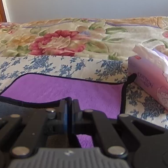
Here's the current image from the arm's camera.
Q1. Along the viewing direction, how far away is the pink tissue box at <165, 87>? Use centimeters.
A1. That's 27.0cm.

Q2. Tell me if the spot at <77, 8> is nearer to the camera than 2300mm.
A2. yes

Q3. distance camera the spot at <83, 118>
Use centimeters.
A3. About 9.9cm from the camera.

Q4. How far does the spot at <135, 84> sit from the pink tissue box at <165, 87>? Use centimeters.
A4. Straight line: 10.2cm.

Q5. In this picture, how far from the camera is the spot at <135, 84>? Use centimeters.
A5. Approximately 36.9cm.

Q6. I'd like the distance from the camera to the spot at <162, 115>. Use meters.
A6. I'd estimate 0.281m.

